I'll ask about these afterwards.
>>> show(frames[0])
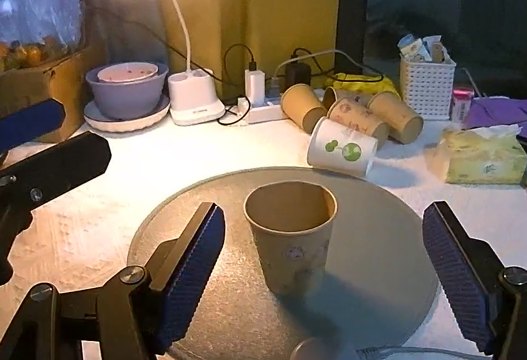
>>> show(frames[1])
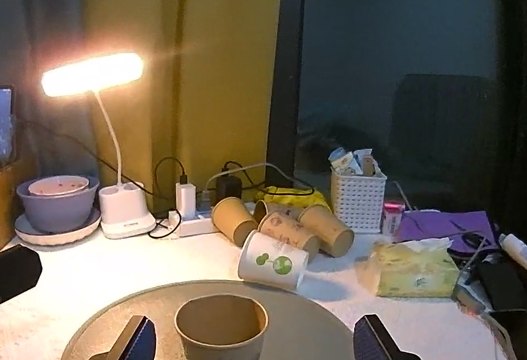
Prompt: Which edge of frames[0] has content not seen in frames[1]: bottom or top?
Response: Bottom

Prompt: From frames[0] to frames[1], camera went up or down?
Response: Up

